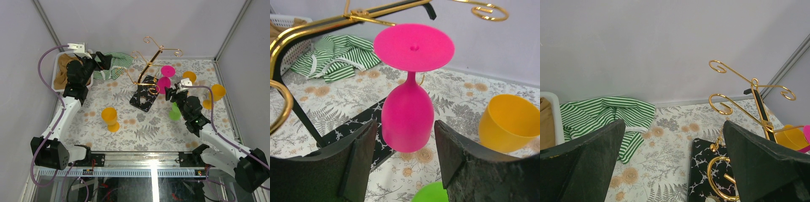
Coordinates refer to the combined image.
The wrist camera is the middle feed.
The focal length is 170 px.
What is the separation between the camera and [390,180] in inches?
13.35

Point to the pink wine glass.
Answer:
(407, 114)

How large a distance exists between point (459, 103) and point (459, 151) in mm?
424

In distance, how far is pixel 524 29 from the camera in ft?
1.50

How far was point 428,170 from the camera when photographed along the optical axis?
354 mm

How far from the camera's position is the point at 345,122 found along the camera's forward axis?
41.1 cm

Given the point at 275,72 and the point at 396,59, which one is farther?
the point at 275,72

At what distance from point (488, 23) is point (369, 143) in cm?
51.1

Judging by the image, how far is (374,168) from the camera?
1.145 feet

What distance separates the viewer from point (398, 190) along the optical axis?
1.071ft

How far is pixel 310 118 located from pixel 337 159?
44.1 centimetres

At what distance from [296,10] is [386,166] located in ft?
2.29

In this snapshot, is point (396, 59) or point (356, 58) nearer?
point (396, 59)

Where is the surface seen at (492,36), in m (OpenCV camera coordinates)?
(0.260, -0.201, 0.495)

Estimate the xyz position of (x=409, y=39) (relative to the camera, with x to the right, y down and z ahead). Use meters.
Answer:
(0.003, -0.061, 0.158)

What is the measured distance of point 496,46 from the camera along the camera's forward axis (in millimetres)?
511

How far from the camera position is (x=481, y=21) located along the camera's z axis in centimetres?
47.4

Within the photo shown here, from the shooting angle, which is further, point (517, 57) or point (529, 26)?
point (517, 57)
